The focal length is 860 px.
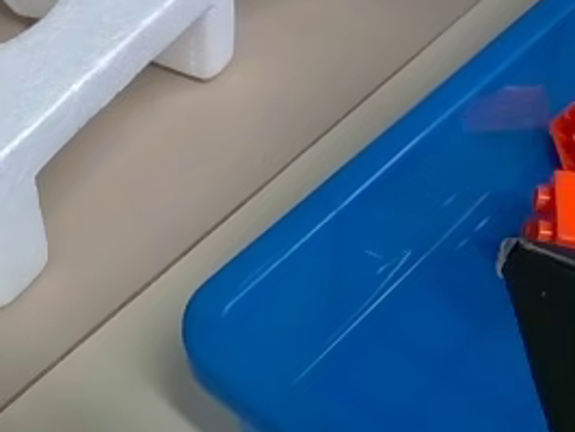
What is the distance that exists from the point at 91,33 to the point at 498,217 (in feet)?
0.473

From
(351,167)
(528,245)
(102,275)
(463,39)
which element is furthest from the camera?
(463,39)

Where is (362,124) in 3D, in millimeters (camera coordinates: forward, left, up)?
(326, -26, 34)

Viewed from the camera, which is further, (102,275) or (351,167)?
(102,275)

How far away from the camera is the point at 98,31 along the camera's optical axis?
0.899ft

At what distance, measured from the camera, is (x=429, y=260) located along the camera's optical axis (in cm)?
27.5

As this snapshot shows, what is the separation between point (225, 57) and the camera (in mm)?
340

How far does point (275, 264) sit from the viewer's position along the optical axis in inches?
8.15

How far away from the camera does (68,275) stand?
27.4cm

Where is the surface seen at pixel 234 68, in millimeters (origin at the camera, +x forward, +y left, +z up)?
(350, 22, 61)

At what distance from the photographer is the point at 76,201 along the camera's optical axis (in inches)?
11.67

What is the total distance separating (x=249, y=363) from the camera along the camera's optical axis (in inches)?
7.42

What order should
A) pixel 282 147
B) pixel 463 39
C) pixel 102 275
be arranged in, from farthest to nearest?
1. pixel 463 39
2. pixel 282 147
3. pixel 102 275

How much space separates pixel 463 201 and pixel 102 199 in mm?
121

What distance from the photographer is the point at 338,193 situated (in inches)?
8.73

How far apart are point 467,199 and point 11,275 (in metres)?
0.146

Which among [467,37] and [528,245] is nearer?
[528,245]

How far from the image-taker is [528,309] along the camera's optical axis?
0.339ft

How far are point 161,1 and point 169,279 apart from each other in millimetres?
96

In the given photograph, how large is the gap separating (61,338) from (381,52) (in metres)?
0.180

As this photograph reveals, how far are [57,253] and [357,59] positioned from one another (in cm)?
15.0

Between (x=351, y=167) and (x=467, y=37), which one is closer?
(x=351, y=167)

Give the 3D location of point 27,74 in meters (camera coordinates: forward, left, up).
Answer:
(0.256, 0.080, 0.044)
